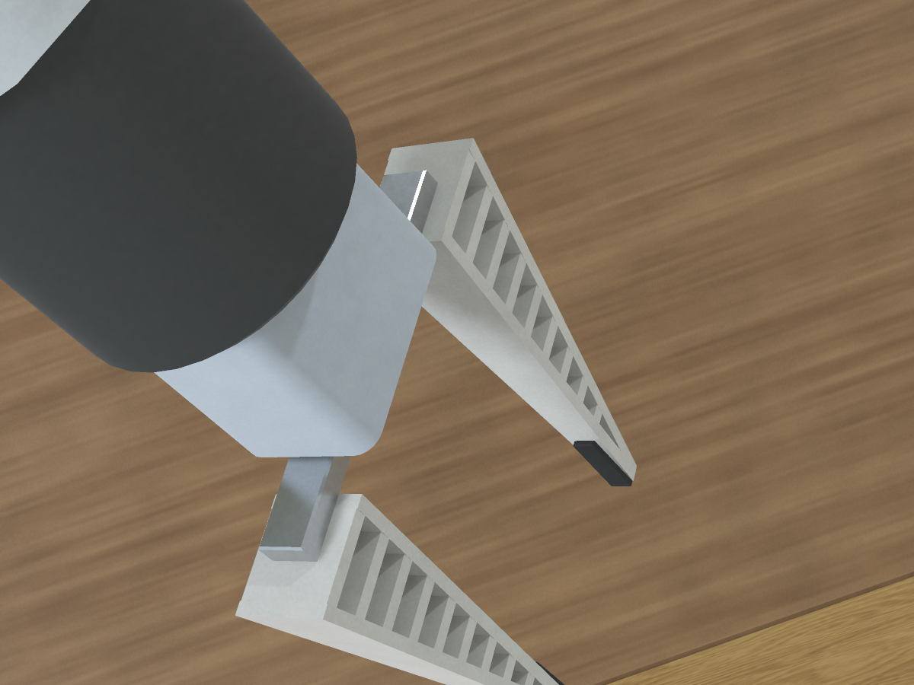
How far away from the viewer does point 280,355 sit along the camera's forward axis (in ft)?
1.173

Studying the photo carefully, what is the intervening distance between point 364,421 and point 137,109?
0.303ft

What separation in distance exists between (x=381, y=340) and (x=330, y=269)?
0.82 inches

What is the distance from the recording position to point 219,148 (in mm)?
323

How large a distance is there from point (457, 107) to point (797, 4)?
0.487 ft

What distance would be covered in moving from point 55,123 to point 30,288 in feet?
0.141

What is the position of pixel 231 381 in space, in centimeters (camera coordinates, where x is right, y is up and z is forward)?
(-4.3, -0.7, 36.6)

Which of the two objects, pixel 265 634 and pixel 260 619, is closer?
pixel 260 619

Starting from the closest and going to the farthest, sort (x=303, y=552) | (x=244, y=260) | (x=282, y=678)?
1. (x=244, y=260)
2. (x=303, y=552)
3. (x=282, y=678)

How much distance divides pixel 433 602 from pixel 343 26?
42.8cm

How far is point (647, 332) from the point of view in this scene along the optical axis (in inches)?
30.77

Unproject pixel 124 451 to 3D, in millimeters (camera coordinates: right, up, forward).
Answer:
(-135, -44, 776)

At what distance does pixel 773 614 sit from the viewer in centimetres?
76.7

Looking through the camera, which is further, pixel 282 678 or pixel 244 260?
pixel 282 678

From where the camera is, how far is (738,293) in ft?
2.571

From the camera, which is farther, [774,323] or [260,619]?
[774,323]

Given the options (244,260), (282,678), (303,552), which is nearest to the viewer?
(244,260)

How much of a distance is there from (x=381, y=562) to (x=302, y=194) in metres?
0.089

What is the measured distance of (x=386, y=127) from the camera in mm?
793

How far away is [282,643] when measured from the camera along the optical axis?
766 millimetres

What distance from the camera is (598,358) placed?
2.560ft

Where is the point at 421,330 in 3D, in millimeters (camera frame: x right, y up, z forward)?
(-14, 5, 782)

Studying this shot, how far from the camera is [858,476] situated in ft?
2.539
